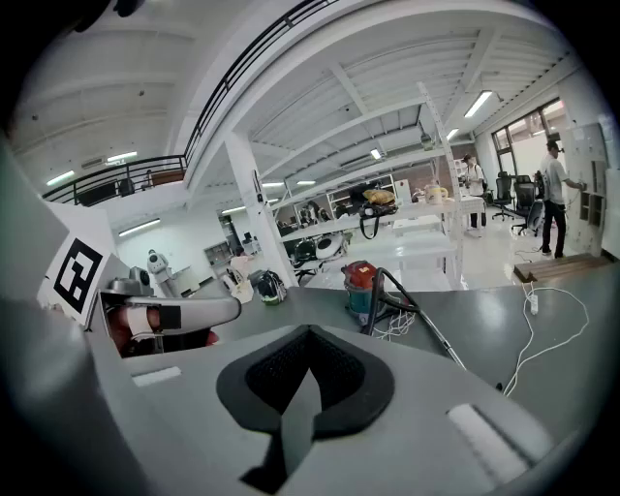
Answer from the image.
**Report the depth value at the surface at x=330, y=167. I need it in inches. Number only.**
189.6

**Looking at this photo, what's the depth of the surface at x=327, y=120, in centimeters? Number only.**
221.9

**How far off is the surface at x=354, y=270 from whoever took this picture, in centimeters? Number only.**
107.6

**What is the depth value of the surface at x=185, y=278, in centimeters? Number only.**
348.9

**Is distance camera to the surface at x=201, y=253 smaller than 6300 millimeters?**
Yes.

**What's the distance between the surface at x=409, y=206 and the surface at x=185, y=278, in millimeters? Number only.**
5276

